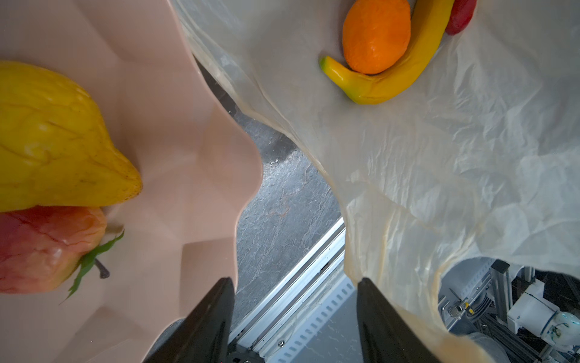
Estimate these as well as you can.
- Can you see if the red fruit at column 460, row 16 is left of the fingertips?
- no
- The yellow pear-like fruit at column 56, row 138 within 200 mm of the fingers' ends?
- yes
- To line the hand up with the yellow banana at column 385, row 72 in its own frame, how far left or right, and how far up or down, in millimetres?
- right by 90 mm, up by 83 mm
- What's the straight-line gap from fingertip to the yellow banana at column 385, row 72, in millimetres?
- 194 mm
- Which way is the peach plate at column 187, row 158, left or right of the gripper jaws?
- left
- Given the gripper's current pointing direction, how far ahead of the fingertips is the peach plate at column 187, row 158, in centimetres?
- 7.8 cm
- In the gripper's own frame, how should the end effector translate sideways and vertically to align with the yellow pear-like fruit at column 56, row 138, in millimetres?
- left by 105 mm, up by 61 mm
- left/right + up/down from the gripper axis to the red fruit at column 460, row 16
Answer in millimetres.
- right by 169 mm, up by 130 mm
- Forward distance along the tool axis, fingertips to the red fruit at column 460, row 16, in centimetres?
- 18.3 cm
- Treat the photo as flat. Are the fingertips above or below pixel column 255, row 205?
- below
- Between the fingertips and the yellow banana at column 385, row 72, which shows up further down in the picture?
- the fingertips
